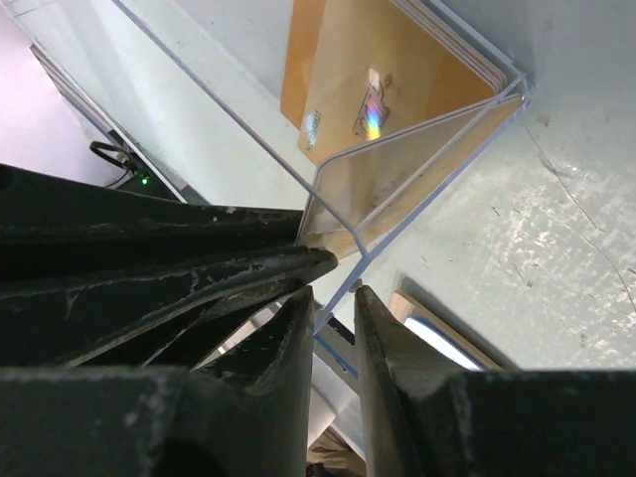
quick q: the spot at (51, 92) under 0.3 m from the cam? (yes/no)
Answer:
no
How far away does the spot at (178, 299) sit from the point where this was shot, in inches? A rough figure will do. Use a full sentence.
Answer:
The distance between the lens and the spot at (178, 299) is 4 in.
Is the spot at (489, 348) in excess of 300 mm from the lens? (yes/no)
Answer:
no
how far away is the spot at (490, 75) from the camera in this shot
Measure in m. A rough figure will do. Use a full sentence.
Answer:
The depth of the spot at (490, 75) is 0.10 m.
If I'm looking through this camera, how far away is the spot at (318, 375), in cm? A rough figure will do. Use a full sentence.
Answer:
From the lens, the spot at (318, 375) is about 56 cm away.
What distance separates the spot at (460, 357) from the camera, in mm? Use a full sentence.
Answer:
The camera sees the spot at (460, 357) at a depth of 200 mm.
